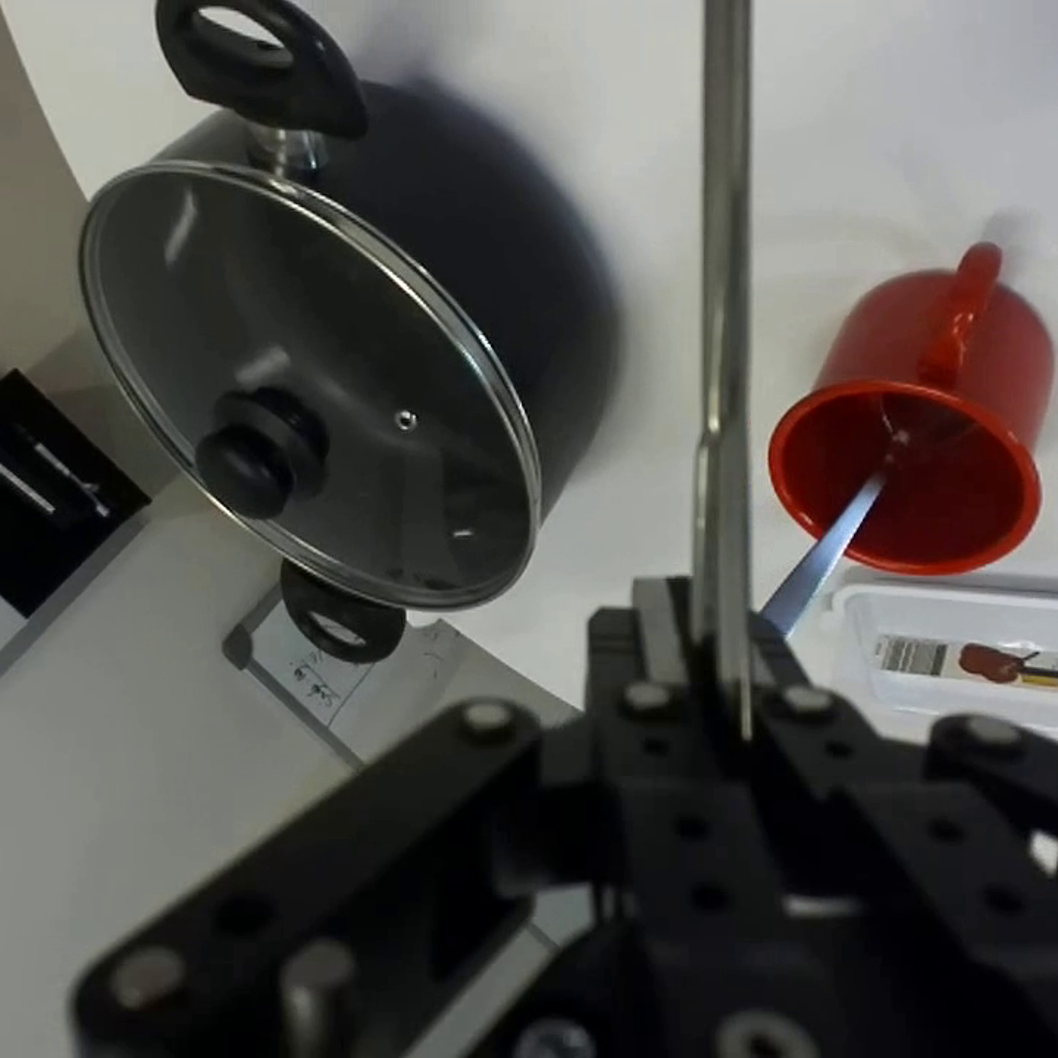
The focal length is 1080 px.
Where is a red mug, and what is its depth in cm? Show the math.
Pixel: (942, 357)
Opposite edges: (851, 556), (1021, 297)
Span in the image = √((1021 − 851)² + (556 − 297)²) = 310 px
Real span ≈ 11.1 cm
Depth = focal length × real span ÷ span in the image = 1080 × 11.1 ÷ 310 = 38.7 cm
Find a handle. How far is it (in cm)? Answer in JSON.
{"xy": [282, 83], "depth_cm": 36.0}
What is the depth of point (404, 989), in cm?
9.8
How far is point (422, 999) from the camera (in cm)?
10.2
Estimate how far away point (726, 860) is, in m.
0.094
